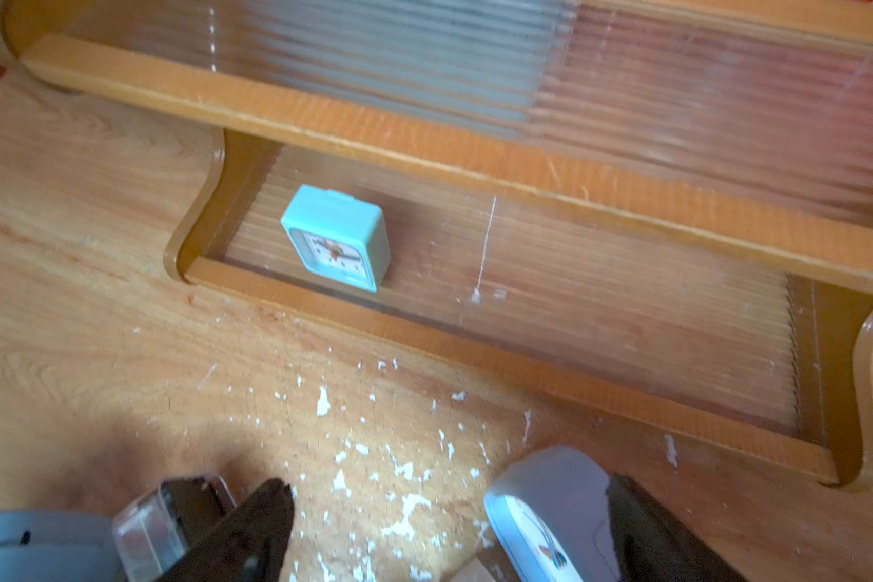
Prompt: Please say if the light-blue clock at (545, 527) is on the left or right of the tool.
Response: Relative to my fingers, the light-blue clock at (545, 527) is on my right.

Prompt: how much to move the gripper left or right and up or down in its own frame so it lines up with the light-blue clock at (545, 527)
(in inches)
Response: The in-plane displacement from the gripper axis to the light-blue clock at (545, 527) amounts to 1.7 in to the right and 2.7 in down.

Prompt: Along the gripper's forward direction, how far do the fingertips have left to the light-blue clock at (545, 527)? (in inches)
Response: In the gripper's forward direction, the gap from the tips to the light-blue clock at (545, 527) measures 1.4 in.

